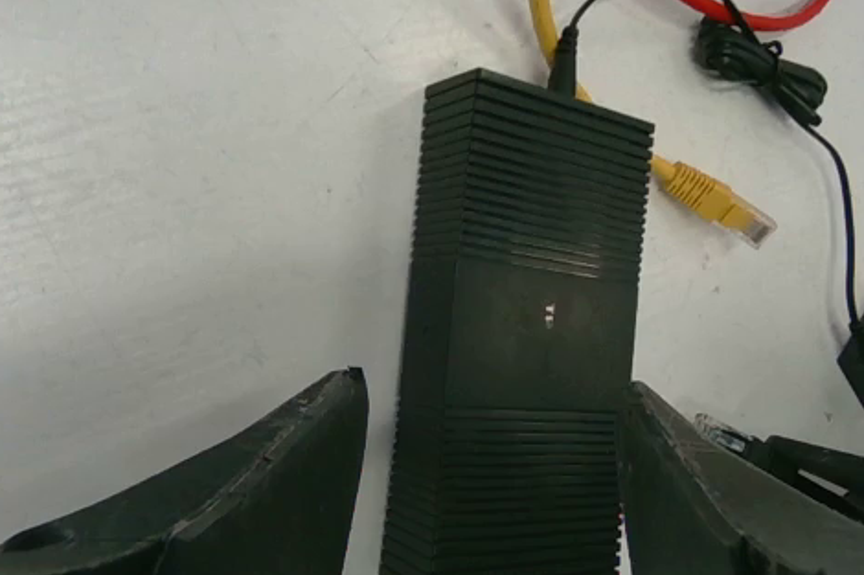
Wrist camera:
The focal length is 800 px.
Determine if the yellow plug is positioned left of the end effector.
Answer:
No
